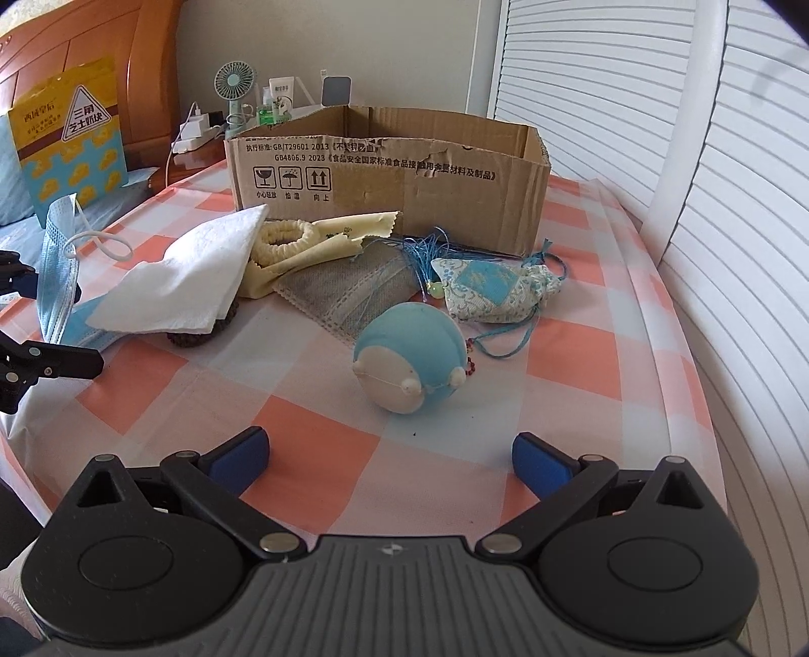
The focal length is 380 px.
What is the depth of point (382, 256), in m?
0.231
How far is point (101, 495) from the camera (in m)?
0.065
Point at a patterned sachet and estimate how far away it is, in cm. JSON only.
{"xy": [498, 293], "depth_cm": 20.3}
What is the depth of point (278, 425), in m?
0.158
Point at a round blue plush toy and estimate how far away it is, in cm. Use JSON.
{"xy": [410, 359], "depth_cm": 14.1}
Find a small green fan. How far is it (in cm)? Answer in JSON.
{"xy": [234, 84], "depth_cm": 66.8}
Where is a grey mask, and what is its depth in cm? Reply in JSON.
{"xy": [344, 293], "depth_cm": 21.0}
